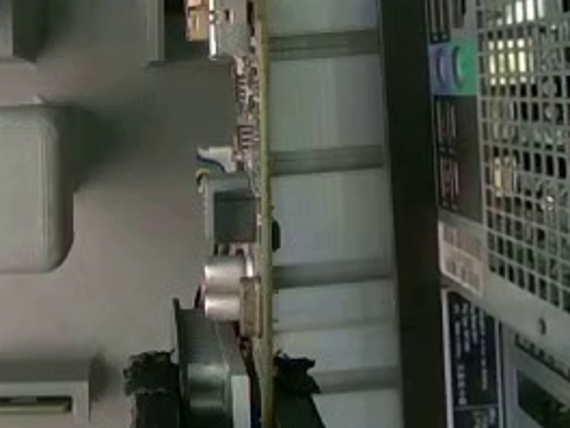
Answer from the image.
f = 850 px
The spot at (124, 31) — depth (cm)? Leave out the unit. 27.8
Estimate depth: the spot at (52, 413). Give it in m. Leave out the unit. 0.268
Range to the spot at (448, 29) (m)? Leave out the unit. 0.263
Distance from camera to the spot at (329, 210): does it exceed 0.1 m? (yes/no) Yes
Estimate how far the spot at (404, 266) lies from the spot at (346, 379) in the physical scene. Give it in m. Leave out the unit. 0.050
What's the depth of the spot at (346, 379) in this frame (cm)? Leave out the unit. 31.4
